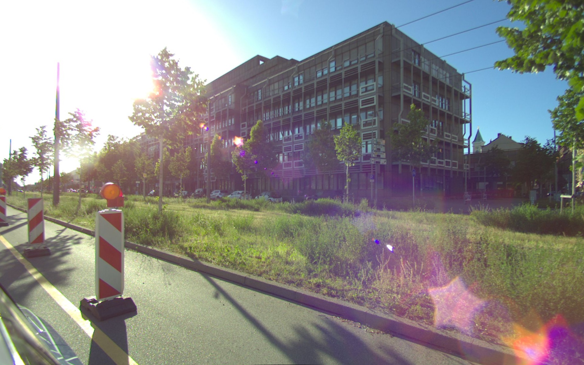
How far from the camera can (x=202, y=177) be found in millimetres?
55508

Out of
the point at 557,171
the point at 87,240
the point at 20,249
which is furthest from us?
the point at 557,171

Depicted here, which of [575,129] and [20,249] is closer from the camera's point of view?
[20,249]

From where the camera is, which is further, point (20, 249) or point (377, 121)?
point (377, 121)

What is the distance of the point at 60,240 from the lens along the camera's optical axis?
8.80 m

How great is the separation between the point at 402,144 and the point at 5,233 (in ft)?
87.9

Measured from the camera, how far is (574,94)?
11.4 metres

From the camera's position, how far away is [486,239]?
6.05 meters

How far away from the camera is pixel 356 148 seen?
57.5 feet

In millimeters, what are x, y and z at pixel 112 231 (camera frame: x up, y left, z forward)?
(-1449, 5207, 9055)

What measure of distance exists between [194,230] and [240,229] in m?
1.47

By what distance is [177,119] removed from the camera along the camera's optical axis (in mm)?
9900

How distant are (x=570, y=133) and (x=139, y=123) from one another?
15.5 meters

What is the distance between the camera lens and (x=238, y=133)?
2269 inches

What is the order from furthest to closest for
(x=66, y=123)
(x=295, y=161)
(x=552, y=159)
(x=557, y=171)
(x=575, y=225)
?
(x=295, y=161)
(x=557, y=171)
(x=552, y=159)
(x=66, y=123)
(x=575, y=225)

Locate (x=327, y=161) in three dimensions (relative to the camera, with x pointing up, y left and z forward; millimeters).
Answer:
(2051, -4152, 31388)

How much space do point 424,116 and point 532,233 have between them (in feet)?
56.9

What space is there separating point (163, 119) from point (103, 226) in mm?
4186

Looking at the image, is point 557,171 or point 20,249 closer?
point 20,249

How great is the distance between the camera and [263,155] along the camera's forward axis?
39847mm

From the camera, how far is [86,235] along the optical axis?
379 inches

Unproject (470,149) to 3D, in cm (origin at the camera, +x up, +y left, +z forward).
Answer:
(514, -3025, 5015)

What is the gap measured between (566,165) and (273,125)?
3701cm
